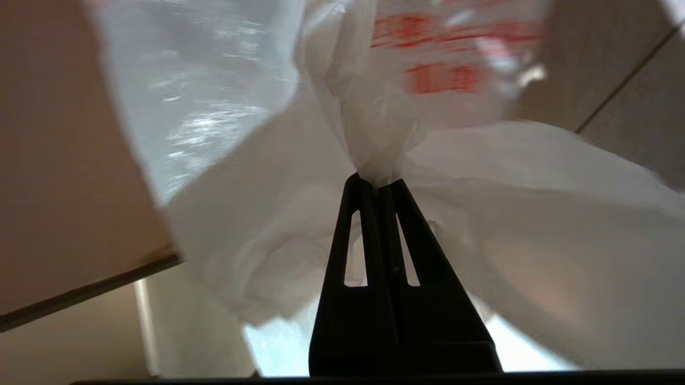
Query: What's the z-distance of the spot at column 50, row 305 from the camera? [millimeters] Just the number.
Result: 415
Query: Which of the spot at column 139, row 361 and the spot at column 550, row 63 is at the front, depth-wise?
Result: spot at column 550, row 63
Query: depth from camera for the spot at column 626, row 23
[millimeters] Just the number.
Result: 230
